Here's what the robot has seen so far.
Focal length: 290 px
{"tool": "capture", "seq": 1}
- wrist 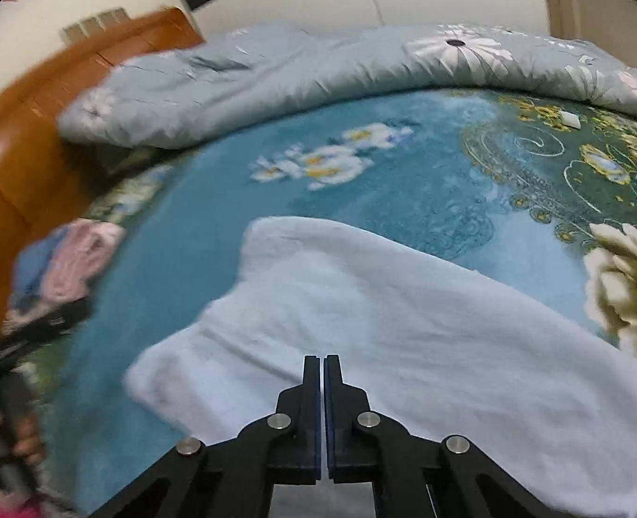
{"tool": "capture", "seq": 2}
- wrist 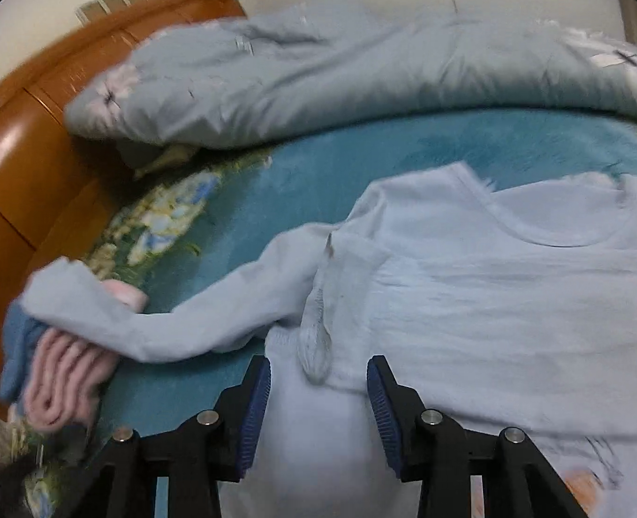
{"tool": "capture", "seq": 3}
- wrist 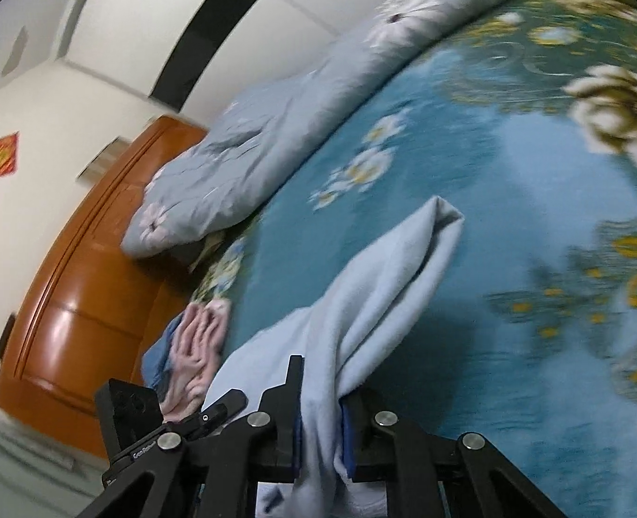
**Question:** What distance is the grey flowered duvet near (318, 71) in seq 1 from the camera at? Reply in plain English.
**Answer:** Measured from the camera, the grey flowered duvet near (318, 71) in seq 1 is 0.489 m away.

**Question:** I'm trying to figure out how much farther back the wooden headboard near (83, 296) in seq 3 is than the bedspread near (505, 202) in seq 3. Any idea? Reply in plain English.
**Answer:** The wooden headboard near (83, 296) in seq 3 sits deeper in the scene than the bedspread near (505, 202) in seq 3, by 0.537 m.

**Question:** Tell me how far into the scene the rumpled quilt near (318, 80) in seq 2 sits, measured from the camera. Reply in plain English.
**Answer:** Measured from the camera, the rumpled quilt near (318, 80) in seq 2 is 0.345 m away.

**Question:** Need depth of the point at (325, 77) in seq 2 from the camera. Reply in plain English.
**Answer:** The camera sees the point at (325, 77) in seq 2 at a depth of 0.344 m.

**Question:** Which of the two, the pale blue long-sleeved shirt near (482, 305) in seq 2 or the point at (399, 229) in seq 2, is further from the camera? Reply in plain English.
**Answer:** Of the pale blue long-sleeved shirt near (482, 305) in seq 2 and the point at (399, 229) in seq 2, the one farther from the camera is the point at (399, 229) in seq 2.

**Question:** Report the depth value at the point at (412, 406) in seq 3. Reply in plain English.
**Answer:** The z-distance from the camera to the point at (412, 406) in seq 3 is 0.177 m.

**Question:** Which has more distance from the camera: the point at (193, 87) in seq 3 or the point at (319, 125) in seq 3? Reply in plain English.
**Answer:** Of the point at (319, 125) in seq 3 and the point at (193, 87) in seq 3, the one sitting further away is the point at (193, 87) in seq 3.

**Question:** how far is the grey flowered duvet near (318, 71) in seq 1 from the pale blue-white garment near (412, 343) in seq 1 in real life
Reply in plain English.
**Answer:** In the real scene, the pale blue-white garment near (412, 343) in seq 1 and the grey flowered duvet near (318, 71) in seq 1 are separated by 0.546 m, point to point.

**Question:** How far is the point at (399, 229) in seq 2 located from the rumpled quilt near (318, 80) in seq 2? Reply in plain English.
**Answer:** Measured in 3D, the distance from the point at (399, 229) in seq 2 to the rumpled quilt near (318, 80) in seq 2 is 0.285 m.

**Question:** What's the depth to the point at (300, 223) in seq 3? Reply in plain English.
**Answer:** The point at (300, 223) in seq 3 has a depth from the camera of 0.501 m.

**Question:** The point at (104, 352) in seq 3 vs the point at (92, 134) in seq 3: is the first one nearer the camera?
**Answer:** Yes.

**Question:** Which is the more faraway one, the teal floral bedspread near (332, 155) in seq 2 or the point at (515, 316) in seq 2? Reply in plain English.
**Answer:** Depth comparison of the teal floral bedspread near (332, 155) in seq 2 and the point at (515, 316) in seq 2: the farther is the teal floral bedspread near (332, 155) in seq 2.

